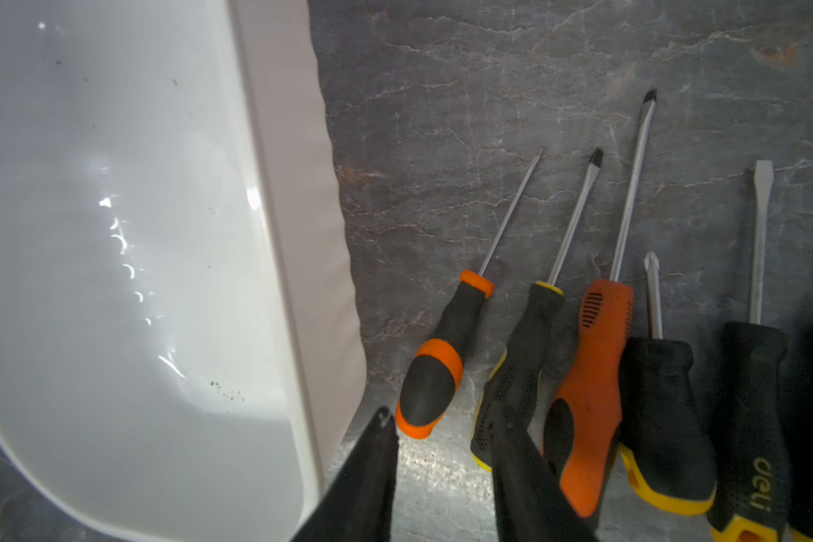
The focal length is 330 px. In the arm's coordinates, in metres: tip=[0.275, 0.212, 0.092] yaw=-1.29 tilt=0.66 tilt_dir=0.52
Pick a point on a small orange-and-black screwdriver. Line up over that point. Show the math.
Small orange-and-black screwdriver: at (446, 353)
Going straight down, the gripper lands at: (470, 374)
Error right in the image ≈ -0.009 m
Error up in the image ≈ 0.013 m
Image right, in the arm's axes = (cos(yaw), sin(yaw)) = (cos(-1.29), sin(-1.29)) = (0.277, -0.961)
Image up, in the arm's axes = (-sin(yaw), cos(yaw)) = (0.961, 0.277)
Move = error right × image right + error up × image up = -0.009 × (0.277, -0.961) + 0.013 × (0.961, 0.277) = (0.010, 0.012) m
Target = tip + move = (0.275, 0.212) + (0.010, 0.012) = (0.285, 0.224) m
Length of the move = √(0.010² + 0.012²) = 0.016 m
Lined up before the move (within 0.02 m)? 0.016 < 0.02, so yes
